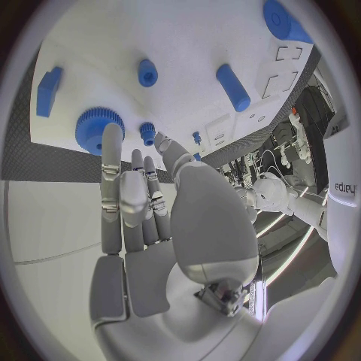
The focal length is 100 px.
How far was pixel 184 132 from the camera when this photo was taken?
0.588ft

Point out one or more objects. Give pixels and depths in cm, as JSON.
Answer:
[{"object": "blue gear", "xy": [93, 129], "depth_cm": 7.9}]

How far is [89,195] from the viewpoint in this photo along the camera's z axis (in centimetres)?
89.1

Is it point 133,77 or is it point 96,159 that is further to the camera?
point 96,159

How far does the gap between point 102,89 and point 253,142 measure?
54.5 centimetres

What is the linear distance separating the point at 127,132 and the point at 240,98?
0.139m

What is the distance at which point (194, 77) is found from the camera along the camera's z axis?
76 millimetres

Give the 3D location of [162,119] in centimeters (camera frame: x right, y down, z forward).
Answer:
(-1.9, -6.3, 12.1)

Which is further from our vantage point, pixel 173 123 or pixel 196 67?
pixel 173 123

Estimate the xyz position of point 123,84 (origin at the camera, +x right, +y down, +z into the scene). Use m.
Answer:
(-0.045, -0.064, 0.063)

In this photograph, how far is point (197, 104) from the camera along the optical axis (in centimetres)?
11.1

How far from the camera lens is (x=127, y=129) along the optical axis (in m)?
0.124

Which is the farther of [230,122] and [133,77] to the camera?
[230,122]

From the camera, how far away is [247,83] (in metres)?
0.095

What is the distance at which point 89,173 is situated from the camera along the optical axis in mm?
188

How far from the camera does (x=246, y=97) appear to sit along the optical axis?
6.3cm

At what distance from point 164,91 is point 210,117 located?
0.106m

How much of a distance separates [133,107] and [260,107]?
0.233 m
